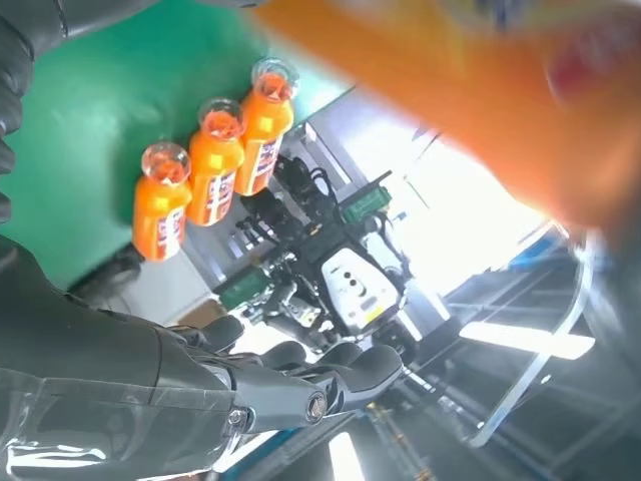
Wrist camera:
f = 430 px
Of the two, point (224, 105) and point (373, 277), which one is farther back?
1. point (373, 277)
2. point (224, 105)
1
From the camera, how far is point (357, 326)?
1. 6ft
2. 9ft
1
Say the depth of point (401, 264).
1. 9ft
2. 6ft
2
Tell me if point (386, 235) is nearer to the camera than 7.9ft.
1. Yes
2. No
1
